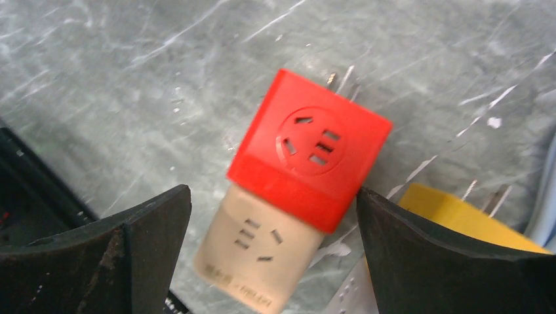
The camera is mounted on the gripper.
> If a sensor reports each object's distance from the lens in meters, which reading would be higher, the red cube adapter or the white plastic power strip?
the white plastic power strip
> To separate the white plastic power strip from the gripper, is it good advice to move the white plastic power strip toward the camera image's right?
yes
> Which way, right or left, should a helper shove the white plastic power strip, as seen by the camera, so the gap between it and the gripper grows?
right
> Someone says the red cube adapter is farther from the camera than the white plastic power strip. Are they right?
no
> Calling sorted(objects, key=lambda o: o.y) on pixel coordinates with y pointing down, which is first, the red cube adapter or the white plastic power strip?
the red cube adapter
